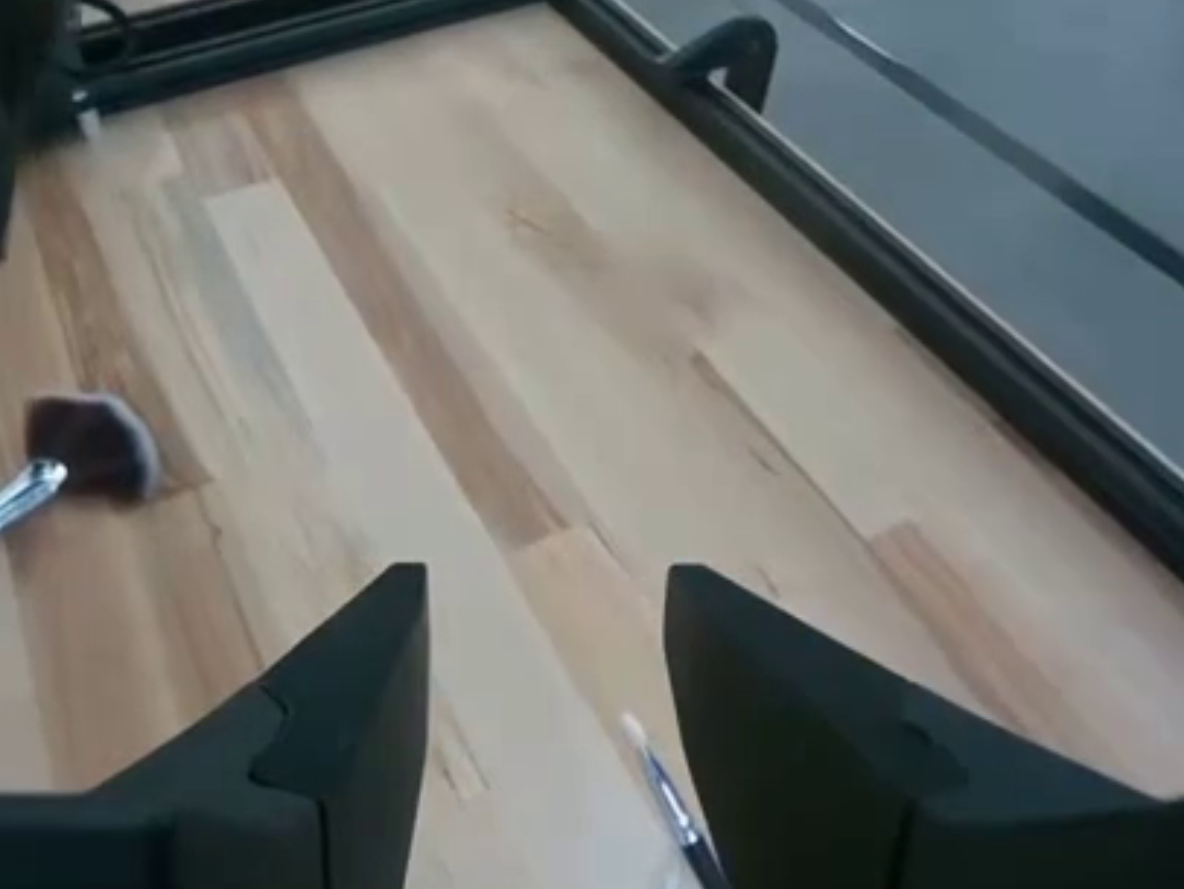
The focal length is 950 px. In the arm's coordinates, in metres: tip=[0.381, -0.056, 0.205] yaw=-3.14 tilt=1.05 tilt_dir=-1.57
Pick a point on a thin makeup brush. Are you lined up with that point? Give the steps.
Thin makeup brush: at (678, 826)
Where the gripper would land if lowered straight down: below the picture
Offset right in the picture: about 0.061 m
Offset up in the picture: about 0.041 m
Picture right, in the arm's axes = (cos(yaw), sin(yaw)) = (cos(-3.14), sin(-3.14)) = (-1.000, -0.002)
Picture up, in the arm's axes = (-sin(yaw), cos(yaw)) = (0.002, -1.000)
Move = offset right * picture right + offset up * picture up = 0.061 * (-1.000, -0.002) + 0.041 * (0.002, -1.000) = (-0.061, -0.041) m
New position = tip + move = (0.381, -0.056) + (-0.061, -0.041) = (0.320, -0.097) m
Distance to move = sqrt((-0.061)^2 + (-0.041)^2) = 0.073 m
Lined up (within 0.02 m)? 0.073 >= 0.02, so no
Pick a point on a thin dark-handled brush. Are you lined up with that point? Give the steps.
Thin dark-handled brush: at (88, 438)
Where the gripper would land if lowered straight down: below the picture
Offset right in the picture: about -0.170 m
Offset up in the picture: about 0.200 m
Picture right, in the arm's axes = (cos(yaw), sin(yaw)) = (cos(-3.14), sin(-3.14)) = (-1.000, -0.002)
Picture up, in the arm's axes = (-sin(yaw), cos(yaw)) = (0.002, -1.000)
Move = offset right * picture right + offset up * picture up = -0.170 * (-1.000, -0.002) + 0.200 * (0.002, -1.000) = (0.170, -0.200) m
New position = tip + move = (0.381, -0.056) + (0.170, -0.200) = (0.551, -0.256) m
Distance to move = sqrt(0.170^2 + (-0.200)^2) = 0.262 m
Lined up (within 0.02 m)? 0.262 >= 0.02, so no
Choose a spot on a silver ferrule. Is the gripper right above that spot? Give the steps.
Silver ferrule: at (30, 488)
Where the gripper would land if lowered straight down: below the picture
Offset right in the picture: about -0.186 m
Offset up in the picture: about 0.171 m
Picture right, in the arm's axes = (cos(yaw), sin(yaw)) = (cos(-3.14), sin(-3.14)) = (-1.000, -0.002)
Picture up, in the arm's axes = (-sin(yaw), cos(yaw)) = (0.002, -1.000)
Move = offset right * picture right + offset up * picture up = -0.186 * (-1.000, -0.002) + 0.171 * (0.002, -1.000) = (0.186, -0.171) m
New position = tip + move = (0.381, -0.056) + (0.186, -0.171) = (0.567, -0.227) m
Distance to move = sqrt(0.186^2 + (-0.171)^2) = 0.253 m
Lined up (within 0.02 m)? 0.253 >= 0.02, so no
